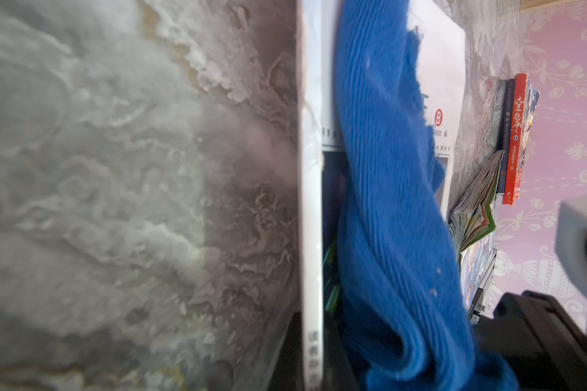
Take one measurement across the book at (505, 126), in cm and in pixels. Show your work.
Actual size: about 18.4 cm
Edges: (500, 192), (509, 79)
Apparent size = sqrt((509 - 500)^2 + (192 - 79)^2) = 113 px
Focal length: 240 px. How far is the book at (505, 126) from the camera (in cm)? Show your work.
Distance = focal length * actual size / apparent size = 240 * 18.4 / 113 = 39.1 cm
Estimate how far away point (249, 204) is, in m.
0.079
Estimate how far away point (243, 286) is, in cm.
8.2
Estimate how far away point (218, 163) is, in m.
0.070
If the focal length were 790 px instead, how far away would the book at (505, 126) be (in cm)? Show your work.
Distance = focal length * actual size / apparent size = 790 * 18.4 / 113 = 128.6 cm
